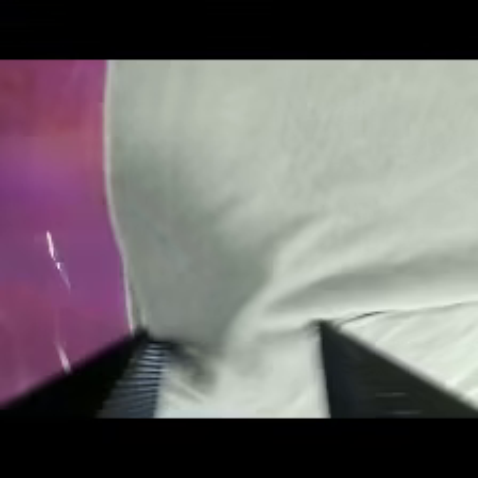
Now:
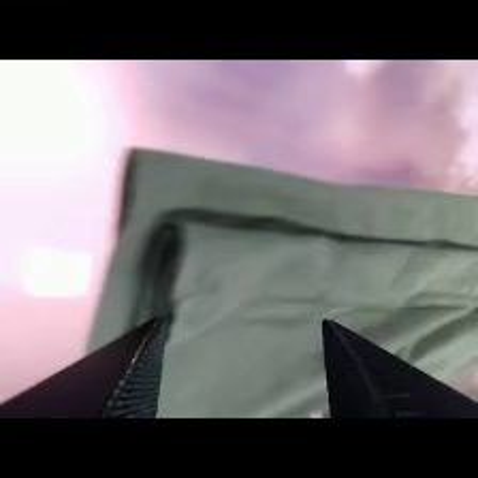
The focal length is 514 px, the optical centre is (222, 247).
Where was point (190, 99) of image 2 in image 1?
out of view
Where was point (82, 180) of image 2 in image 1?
out of view
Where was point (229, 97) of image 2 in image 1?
out of view
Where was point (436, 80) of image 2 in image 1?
out of view
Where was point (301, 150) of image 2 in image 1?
out of view
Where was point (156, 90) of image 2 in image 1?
out of view
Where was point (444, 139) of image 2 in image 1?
out of view
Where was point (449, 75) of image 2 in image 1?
out of view
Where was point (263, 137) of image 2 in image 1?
out of view
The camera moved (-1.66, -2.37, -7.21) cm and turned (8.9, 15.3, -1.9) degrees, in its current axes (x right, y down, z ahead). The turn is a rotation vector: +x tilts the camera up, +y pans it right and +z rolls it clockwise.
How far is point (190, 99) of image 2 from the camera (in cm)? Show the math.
Match in image 1: out of view, so can't triangulate
Estimated depth ≈ 20.3 cm
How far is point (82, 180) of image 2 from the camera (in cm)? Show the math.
Match in image 1: out of view, so can't triangulate
Estimated depth ≈ 18.9 cm
